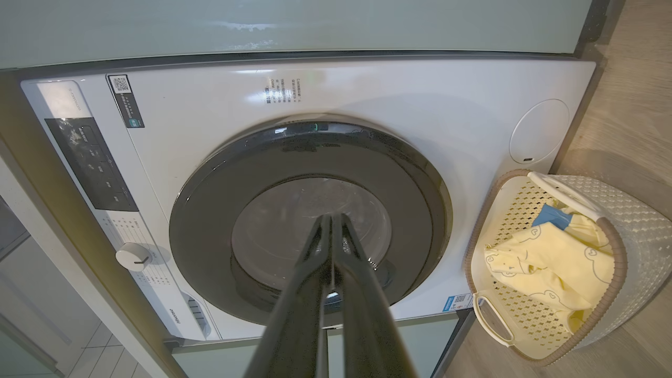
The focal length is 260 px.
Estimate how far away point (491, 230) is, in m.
0.499
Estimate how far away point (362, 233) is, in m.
0.502
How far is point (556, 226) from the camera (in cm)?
38.2
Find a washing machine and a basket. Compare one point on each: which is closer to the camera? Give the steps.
Washing machine: pixel (400, 163), depth: about 36.2 cm
Basket: pixel (514, 214), depth: about 47.2 cm
Compare the depths: 36.2 < 47.2
Answer: washing machine
